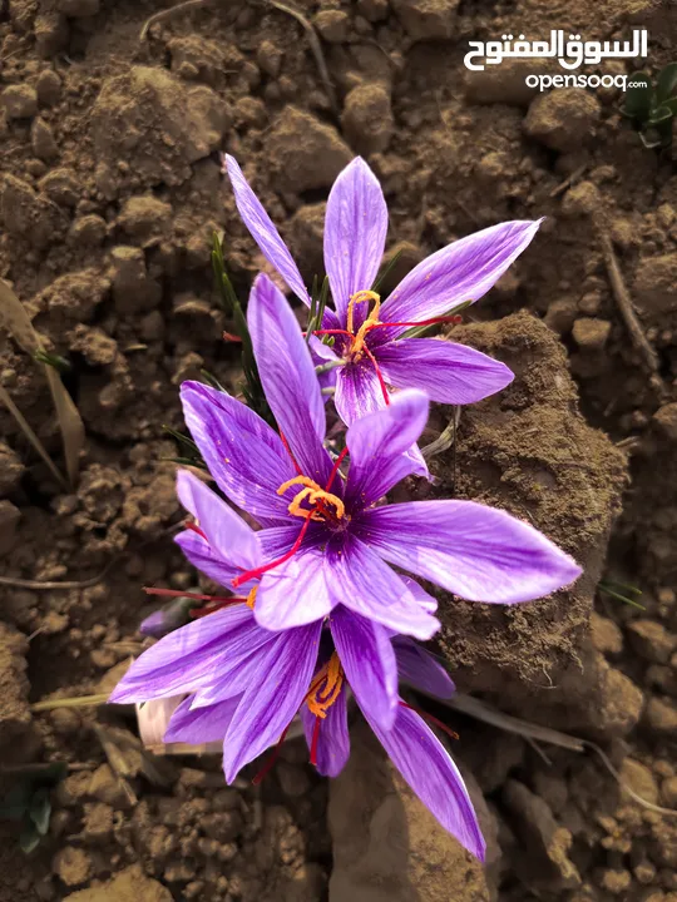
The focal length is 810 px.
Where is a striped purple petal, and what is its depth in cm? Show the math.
Location: (354, 234)
Edges: (344, 327), (360, 158)
Span in pixels = √((360 - 344)² + (327 - 158)²) = 170 px
True span ≈ 3.5 cm
Depth = focal length × true span / span in pixels = 810 × 3.5 / 170 = 16.7 cm
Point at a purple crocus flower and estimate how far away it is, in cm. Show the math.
Location: (342, 509)
Edges: (184, 400), (512, 603)
Span in pixels = √((512 - 184)² + (603 - 400)²) = 386 px
True span ≈ 6.3 cm
Depth = focal length × true span / span in pixels = 810 × 6.3 / 386 = 13.2 cm
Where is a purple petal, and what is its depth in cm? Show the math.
Location: (468, 549)
Edges: (362, 521), (576, 576)
Span in pixels = √((576 - 362)² + (576 - 521)²) = 221 px
True span ≈ 3.4 cm
Depth = focal length × true span / span in pixels = 810 × 3.4 / 221 = 12.5 cm
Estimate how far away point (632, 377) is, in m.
0.222
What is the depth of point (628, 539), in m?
0.227
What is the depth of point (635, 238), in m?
0.218
